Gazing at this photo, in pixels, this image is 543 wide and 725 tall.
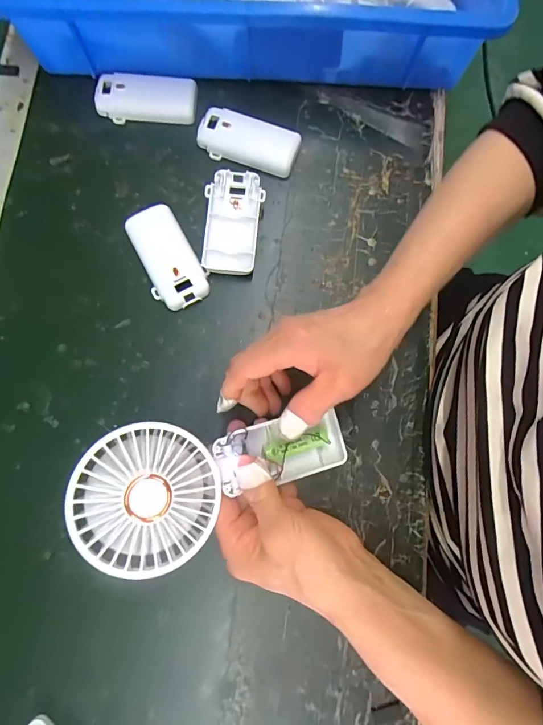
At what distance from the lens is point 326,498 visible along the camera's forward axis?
32.1cm

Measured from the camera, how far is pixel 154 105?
38.4cm

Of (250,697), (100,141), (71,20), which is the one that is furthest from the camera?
(100,141)

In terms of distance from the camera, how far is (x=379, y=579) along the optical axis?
0.254 m

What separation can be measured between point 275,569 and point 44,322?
0.273 metres

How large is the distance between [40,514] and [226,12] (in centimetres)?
42.4

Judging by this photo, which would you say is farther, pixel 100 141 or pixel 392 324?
pixel 100 141

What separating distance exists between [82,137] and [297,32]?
21.7 cm

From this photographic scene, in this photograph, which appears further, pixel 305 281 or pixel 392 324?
pixel 305 281

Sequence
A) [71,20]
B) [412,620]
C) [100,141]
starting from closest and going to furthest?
1. [412,620]
2. [71,20]
3. [100,141]

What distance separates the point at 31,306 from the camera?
345 mm

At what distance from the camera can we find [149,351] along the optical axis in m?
0.341

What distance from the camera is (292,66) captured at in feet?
1.216

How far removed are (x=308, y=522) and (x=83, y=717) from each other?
23.1 centimetres

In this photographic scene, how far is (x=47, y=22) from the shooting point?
334mm

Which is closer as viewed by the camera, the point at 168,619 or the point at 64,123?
the point at 168,619

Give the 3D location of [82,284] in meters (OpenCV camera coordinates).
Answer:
(-0.166, -0.069, 0.351)

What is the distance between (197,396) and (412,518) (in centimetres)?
19.9

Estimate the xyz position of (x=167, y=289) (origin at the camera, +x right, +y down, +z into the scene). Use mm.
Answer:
(-89, -62, 341)

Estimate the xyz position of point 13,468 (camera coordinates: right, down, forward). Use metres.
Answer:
(-0.207, 0.085, 0.322)

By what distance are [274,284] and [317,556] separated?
220 mm

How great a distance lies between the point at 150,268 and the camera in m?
0.347

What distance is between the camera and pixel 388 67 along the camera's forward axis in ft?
1.202
